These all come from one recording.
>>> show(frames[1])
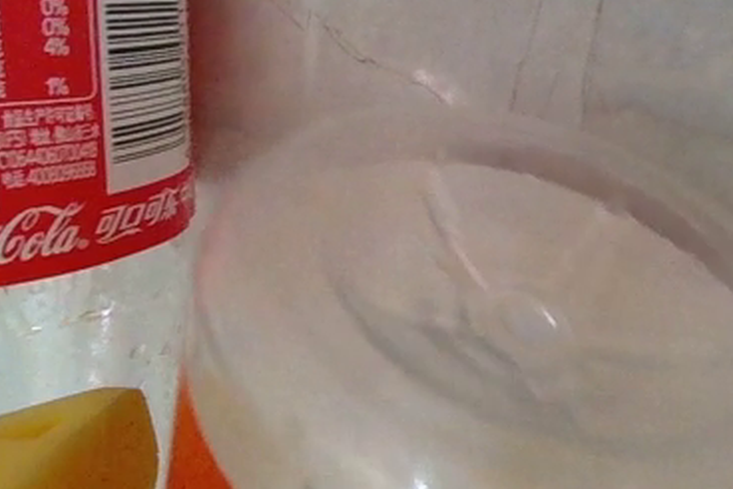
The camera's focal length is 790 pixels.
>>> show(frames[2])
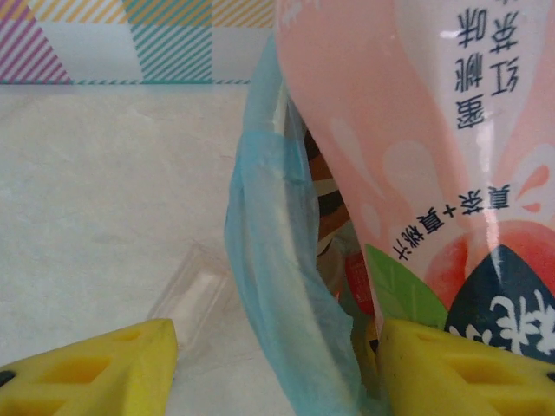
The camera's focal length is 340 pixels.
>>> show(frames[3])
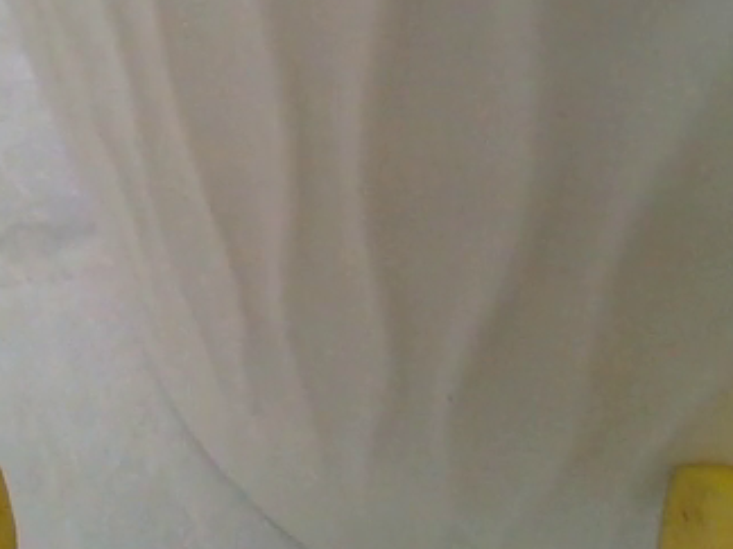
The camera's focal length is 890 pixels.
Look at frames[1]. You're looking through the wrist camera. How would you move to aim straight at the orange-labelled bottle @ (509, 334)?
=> 5 mm to the right / 6 mm up
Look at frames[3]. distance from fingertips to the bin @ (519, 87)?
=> 51 mm
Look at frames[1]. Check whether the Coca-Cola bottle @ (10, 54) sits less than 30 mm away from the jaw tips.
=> no
